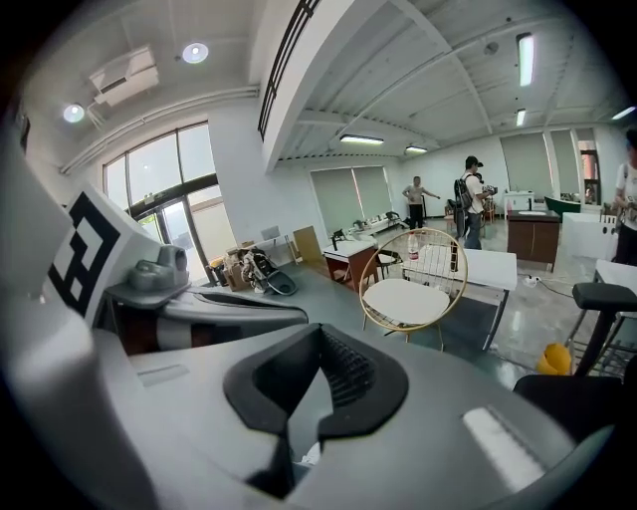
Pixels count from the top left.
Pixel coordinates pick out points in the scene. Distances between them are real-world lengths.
The straight-line distance between the point at 392,224 and the point at 285,298 is 5.05 m.
The point at 277,262 and the point at 393,196 sit about 5.17 m from each other.
The point at 277,262 and the point at 393,196 differ in depth, and the closer of them is the point at 277,262.
The 3D distance between the point at 248,178 and the point at 286,174 comes to 0.98 m.
In terms of distance to the camera, between the point at 285,298 and the point at 392,224 the larger belongs to the point at 392,224.
Of the point at 213,266 and the point at 286,174, the more remote from the camera is the point at 286,174.
